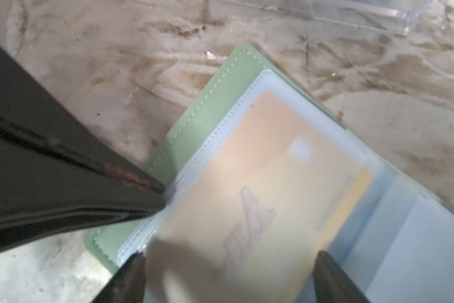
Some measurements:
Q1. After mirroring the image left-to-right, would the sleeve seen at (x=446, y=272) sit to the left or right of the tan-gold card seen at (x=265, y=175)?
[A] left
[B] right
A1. [A] left

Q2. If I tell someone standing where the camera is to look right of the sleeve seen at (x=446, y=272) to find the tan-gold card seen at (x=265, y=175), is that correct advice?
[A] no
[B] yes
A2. [A] no

